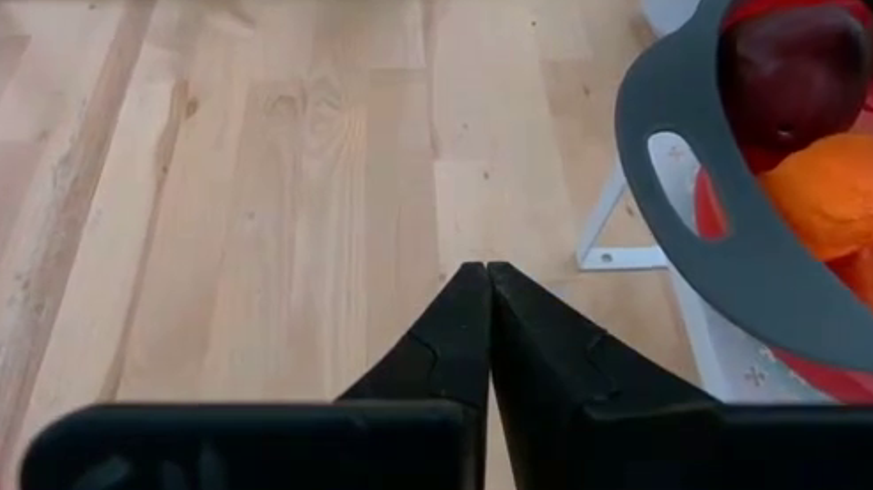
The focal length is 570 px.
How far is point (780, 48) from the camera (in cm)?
16.9
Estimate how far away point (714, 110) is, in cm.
15.6
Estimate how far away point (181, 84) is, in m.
0.450
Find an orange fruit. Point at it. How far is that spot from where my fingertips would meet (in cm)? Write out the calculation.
Where the fingertips would meet: at (482, 285), depth ≈ 10.9 cm
Orange fruit: at (838, 193), depth ≈ 14.9 cm
Forward = object depth - fingertip depth = 14.9 - 10.9 = 4.0 cm
Right of the fingertips ≈ 9.8 cm
Down from the fingertips ≈ -1.7 cm
Straight-line distance = sqrt(forward^2 + right^2 + down^2) = sqrt(4.0^2 + 9.8^2 + (-1.7)^2) = 10.7 cm
